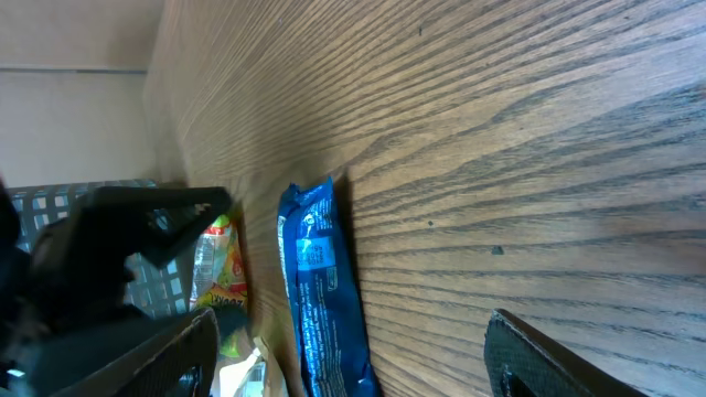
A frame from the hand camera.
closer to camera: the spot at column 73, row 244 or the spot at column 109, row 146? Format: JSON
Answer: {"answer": "spot at column 73, row 244"}
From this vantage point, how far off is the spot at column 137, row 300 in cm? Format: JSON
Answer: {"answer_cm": 53.2}
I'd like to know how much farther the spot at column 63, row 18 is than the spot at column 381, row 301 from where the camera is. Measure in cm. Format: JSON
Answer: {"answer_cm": 31.8}
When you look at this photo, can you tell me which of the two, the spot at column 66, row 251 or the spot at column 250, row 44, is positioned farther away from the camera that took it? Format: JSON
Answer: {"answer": "spot at column 250, row 44"}
